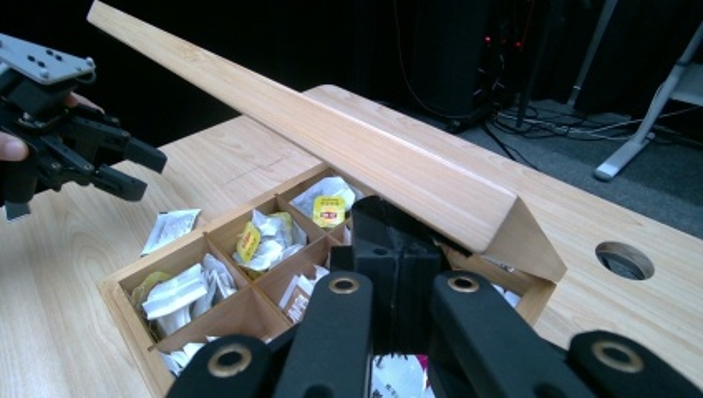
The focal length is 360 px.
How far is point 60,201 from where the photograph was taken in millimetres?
440

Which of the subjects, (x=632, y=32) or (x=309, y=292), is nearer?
(x=309, y=292)

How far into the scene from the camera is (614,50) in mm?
1753

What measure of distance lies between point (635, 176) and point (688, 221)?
27.8cm

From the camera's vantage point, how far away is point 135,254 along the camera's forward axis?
1.220 feet

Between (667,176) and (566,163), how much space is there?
15.49 inches

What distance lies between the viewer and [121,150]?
370mm

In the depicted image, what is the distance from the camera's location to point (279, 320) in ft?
0.769

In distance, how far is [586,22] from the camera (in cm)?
181.2

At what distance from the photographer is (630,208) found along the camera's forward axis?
1.390 metres

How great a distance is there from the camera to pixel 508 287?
0.815 feet

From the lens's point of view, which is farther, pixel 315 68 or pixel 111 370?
pixel 315 68

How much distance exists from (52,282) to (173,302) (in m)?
0.203

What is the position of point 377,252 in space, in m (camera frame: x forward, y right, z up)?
(0.081, 0.006, -0.012)

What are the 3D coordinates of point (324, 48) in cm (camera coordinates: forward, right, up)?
(151.9, -11.0, 63.9)

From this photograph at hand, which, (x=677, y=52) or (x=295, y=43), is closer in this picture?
(x=295, y=43)

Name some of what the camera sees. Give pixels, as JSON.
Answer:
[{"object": "raised lid", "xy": [332, 140]}]

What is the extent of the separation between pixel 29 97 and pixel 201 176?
0.202 m
